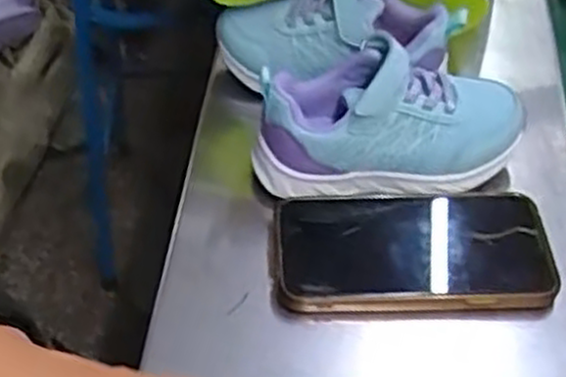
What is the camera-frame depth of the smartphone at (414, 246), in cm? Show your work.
Edges: (271, 255), (552, 252)
True size parallel to the image plane ≈ 16.1 cm
Size in the image = √((552 − 271)² + (255 − 252)²) = 281 px
Focal length ≈ 780 px
Distance from the camera = focal length × true size ÷ size in the image = 780 × 16.1 ÷ 281 = 44.7 cm
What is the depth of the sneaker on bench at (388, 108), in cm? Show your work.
Edges: (258, 123), (524, 116)
True size parallel to the image plane ≈ 16.0 cm
Size in the image = √((524 − 258)² + (123 − 116)²) = 266 px
Distance from the camera = focal length × true size ÷ size in the image = 780 × 16.0 ÷ 266 = 46.9 cm
